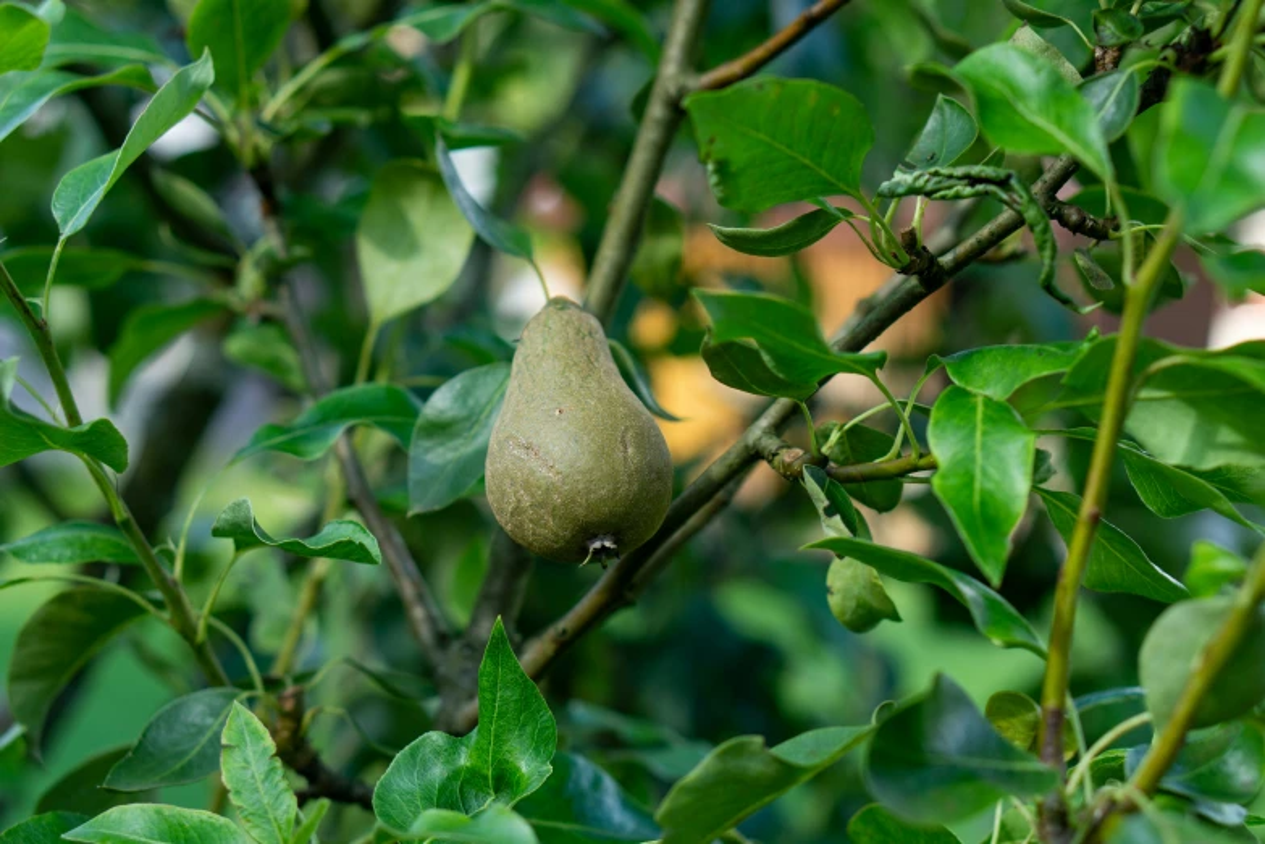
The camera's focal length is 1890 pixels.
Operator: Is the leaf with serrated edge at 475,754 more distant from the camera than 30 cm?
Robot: yes
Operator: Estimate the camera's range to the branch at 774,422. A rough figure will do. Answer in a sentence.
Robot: Its depth is about 63 cm.
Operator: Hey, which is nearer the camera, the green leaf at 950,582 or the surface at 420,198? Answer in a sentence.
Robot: The green leaf at 950,582 is nearer the lens.
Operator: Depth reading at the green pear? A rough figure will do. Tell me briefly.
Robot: 60 cm from the camera.
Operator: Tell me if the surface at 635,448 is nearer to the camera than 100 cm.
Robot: yes
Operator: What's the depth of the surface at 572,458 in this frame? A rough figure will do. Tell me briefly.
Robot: Maybe 60 cm.
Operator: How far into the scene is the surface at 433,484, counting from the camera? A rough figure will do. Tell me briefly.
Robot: Maybe 69 cm.
